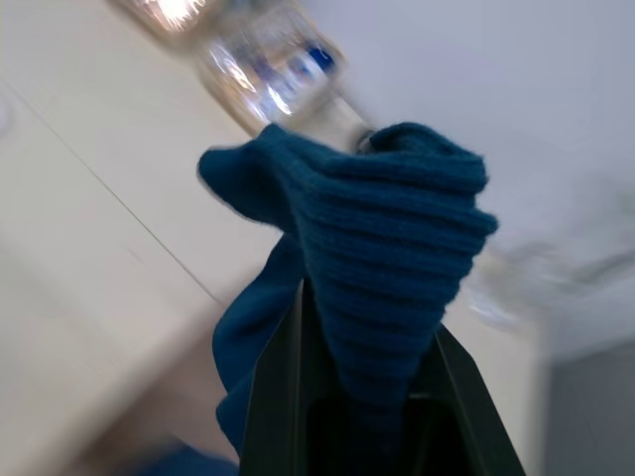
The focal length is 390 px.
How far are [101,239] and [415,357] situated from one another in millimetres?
289

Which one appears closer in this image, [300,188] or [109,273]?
[300,188]

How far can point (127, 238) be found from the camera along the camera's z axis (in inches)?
11.84

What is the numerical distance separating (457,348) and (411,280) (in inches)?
0.76

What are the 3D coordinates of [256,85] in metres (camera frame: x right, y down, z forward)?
(-0.071, -0.179, 0.461)

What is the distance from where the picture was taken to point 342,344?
2.38 inches

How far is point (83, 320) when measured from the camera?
0.254 m

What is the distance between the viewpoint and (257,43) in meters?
0.472

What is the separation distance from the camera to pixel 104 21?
0.412 metres

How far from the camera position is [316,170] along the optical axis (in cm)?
6.4

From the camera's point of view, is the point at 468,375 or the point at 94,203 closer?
the point at 468,375

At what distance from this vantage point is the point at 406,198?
0.057 meters

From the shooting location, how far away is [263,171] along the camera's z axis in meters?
0.079

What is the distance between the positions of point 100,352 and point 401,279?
25.4 centimetres

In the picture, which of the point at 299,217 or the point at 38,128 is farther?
the point at 38,128

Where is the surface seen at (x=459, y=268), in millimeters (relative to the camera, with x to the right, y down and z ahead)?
(22, 5, 60)

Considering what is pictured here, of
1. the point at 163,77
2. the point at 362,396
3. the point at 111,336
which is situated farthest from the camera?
the point at 163,77

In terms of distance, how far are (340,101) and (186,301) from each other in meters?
0.390

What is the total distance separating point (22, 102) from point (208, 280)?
8.06 inches

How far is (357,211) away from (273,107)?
1.410 ft

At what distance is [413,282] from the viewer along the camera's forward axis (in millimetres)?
57

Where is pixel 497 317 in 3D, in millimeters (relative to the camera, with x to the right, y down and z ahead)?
(247, 111, 527)

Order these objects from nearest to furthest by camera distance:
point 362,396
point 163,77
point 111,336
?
point 362,396, point 111,336, point 163,77
